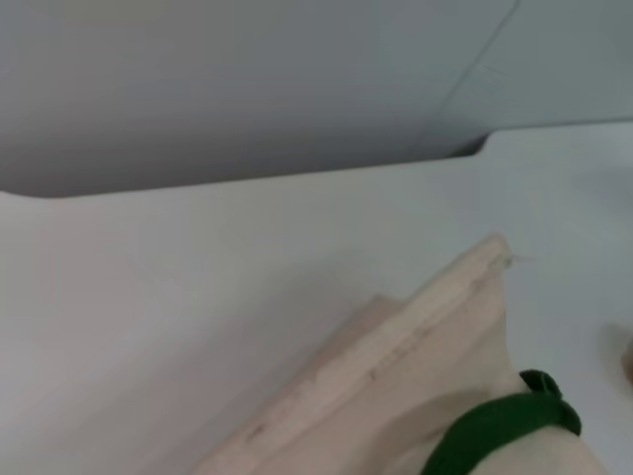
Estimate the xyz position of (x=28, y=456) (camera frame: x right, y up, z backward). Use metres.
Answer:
(-0.138, -0.106, -0.298)

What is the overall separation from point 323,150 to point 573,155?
0.320m

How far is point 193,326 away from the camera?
14.74 inches

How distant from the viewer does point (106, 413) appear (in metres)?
0.325

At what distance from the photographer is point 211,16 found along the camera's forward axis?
348 millimetres

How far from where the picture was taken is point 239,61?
39.1 centimetres

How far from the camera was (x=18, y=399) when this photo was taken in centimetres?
31.3

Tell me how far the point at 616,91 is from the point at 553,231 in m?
0.174

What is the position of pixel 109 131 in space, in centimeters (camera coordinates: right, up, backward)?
(-13.6, 7.4, -41.1)

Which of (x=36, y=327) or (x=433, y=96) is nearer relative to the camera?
(x=36, y=327)

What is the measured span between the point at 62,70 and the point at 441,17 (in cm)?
24.7

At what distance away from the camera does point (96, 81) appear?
1.208ft

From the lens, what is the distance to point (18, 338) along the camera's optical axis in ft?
1.087

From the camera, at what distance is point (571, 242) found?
1.883 feet

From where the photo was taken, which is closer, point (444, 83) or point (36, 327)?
point (36, 327)

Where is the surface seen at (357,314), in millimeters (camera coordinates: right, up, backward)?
(34, -53, -427)

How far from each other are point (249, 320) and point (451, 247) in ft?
0.651

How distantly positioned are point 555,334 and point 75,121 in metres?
0.392

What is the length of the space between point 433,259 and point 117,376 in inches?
10.33

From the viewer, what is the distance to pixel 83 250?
1.239 feet
